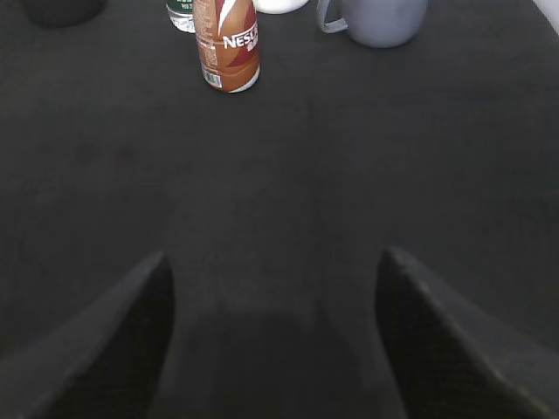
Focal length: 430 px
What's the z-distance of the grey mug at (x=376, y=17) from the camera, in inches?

Somewhere near 16.0 inches.

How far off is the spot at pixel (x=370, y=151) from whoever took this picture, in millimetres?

Depth: 346 millimetres.

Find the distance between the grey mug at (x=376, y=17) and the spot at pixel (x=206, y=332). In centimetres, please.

The distance is about 31.9 centimetres.

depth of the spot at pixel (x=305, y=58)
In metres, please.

I'd estimate 0.421 metres.

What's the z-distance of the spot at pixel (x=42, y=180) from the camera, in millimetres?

The depth is 338 millimetres.

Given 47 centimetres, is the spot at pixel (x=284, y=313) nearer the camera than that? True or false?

true

